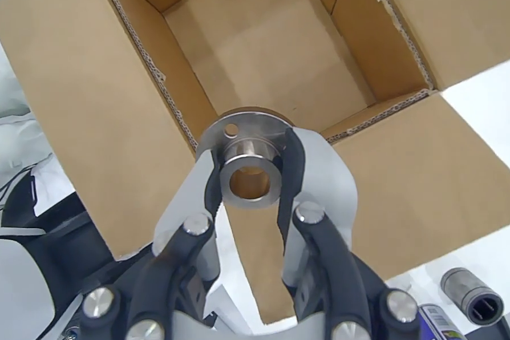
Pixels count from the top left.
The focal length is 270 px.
Prompt: How far does the steel flanged bushing at (245, 158) lie from the point of view of this shot (inches)? Leave out the unit.
Response: 4.6

Prompt: Would a 1 inch slot accommodate the steel cylindrical bearing at (472, 294) widthwise? Return a boolean.
Response: false

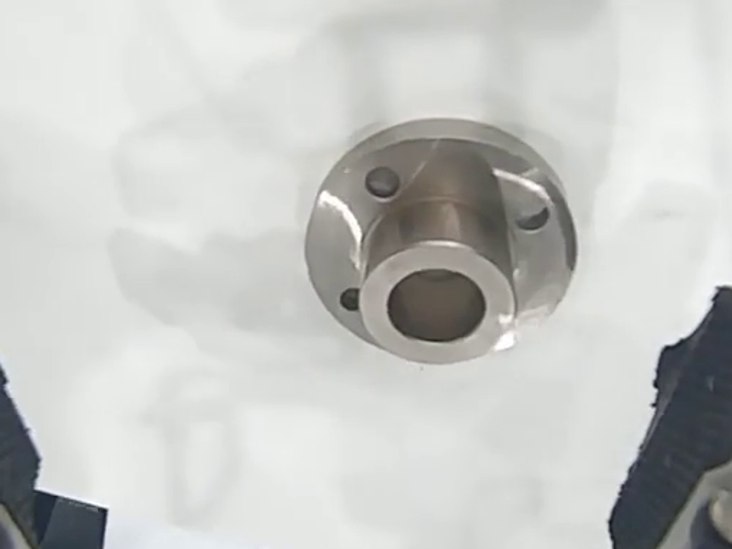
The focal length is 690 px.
Prompt: How far does the flange at (444, 257) lie from the point of view of this shot (inches)? Leave out the unit.
Response: 4.9

Prompt: Would a 1 inch slot accommodate the flange at (444, 257) widthwise? Return a boolean.
Response: false

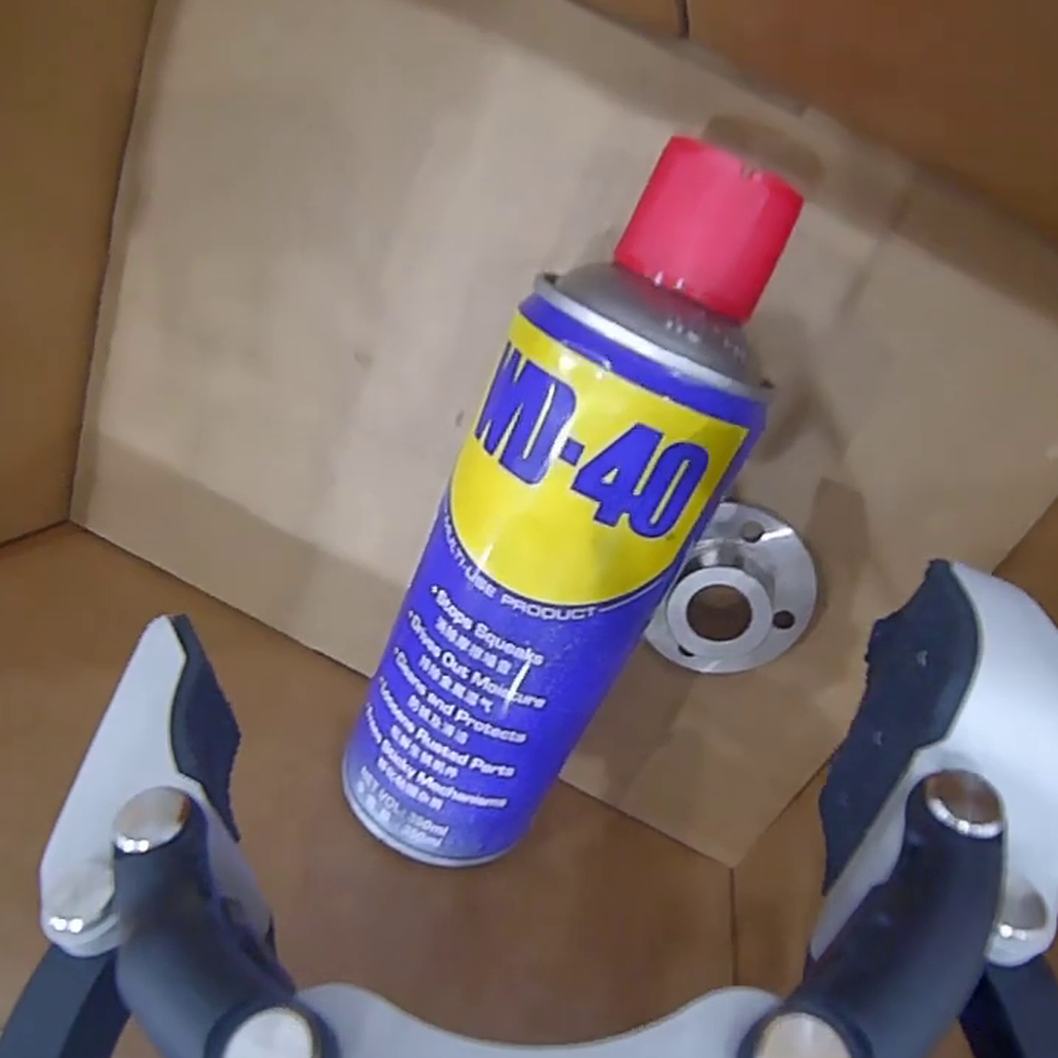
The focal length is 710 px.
Prompt: How far does the can at (562, 537) lie from the point of view of this shot (inches)? Leave out the unit.
Response: 6.1

Prompt: Would a 1 inch slot accommodate the can at (562, 537) widthwise? Return a boolean.
Response: false

